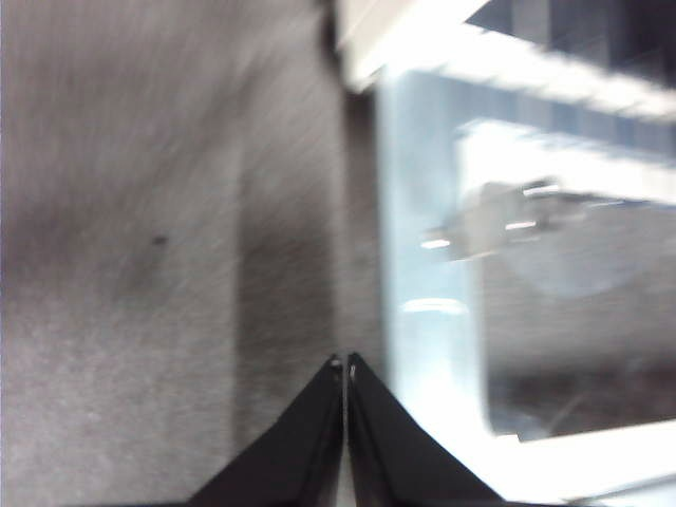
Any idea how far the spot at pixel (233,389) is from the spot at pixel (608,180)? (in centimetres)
approx 20 centimetres
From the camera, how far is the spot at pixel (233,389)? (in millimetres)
I'd say 160 millimetres.
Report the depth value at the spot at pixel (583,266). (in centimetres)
The camera is 23 centimetres from the spot at pixel (583,266).
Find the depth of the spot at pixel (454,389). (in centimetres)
19 centimetres or so.
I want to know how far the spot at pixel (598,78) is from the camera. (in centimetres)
Roughly 24 centimetres.
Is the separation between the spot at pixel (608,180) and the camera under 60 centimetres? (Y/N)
Y
